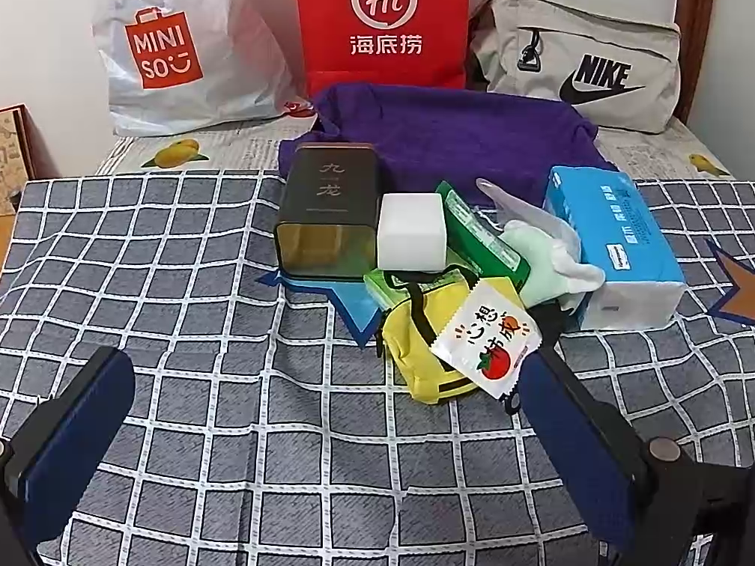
### If you trim the photo inward from its left edge, which gets cut off first, the snack packet at (x=486, y=337) or the blue tissue pack?
the snack packet

### Suppose the image is mirrored so that its left and right trade places. Is the blue tissue pack then on the left or right side?
left

